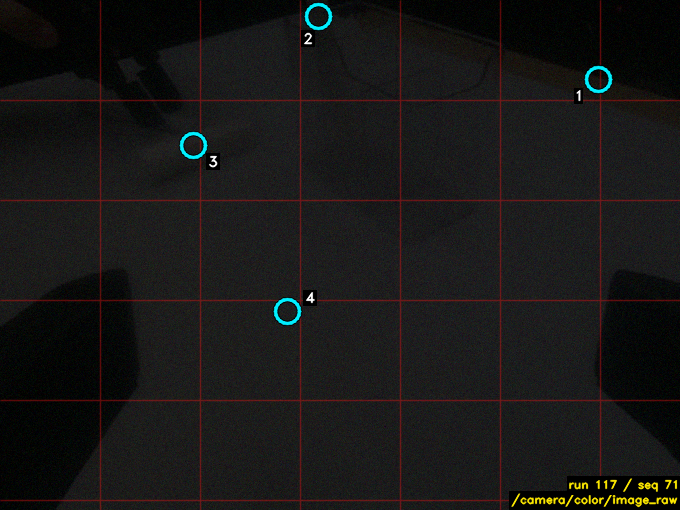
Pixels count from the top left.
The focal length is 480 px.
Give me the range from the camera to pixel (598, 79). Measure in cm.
50.0
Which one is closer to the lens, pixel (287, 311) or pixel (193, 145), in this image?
pixel (287, 311)
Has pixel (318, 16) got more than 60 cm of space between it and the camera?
nope
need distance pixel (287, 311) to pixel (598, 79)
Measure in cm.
44.0
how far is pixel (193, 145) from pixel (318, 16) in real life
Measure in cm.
13.7
